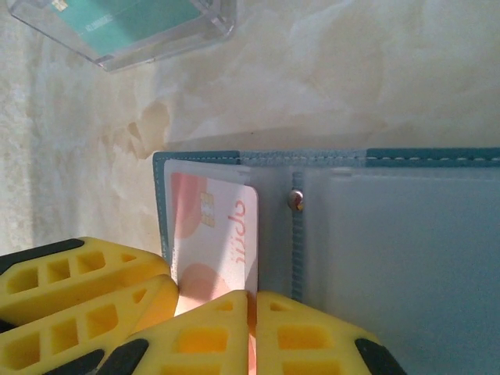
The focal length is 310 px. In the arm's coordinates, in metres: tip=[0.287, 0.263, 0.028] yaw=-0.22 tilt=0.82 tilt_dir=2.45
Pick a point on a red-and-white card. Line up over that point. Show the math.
Red-and-white card: at (211, 226)
Spot straight below the gripper: (287, 288)
Offset right in the picture ~ -0.019 m
Offset up in the picture ~ 0.021 m
Picture right, in the arm's axes = (cos(yaw), sin(yaw)) = (cos(-0.22), sin(-0.22)) = (0.976, -0.218)
Picture up, in the arm's axes = (-sin(yaw), cos(yaw)) = (0.218, 0.976)
Move = offset right * picture right + offset up * picture up = -0.019 * (0.976, -0.218) + 0.021 * (0.218, 0.976) = (-0.014, 0.025) m
Target = tip + move = (0.287, 0.263) + (-0.014, 0.025) = (0.273, 0.288) m
Length of the move = sqrt((-0.014)**2 + 0.025**2) = 0.029 m
Already lined up (within 0.02 m)? 0.029 >= 0.02, so no
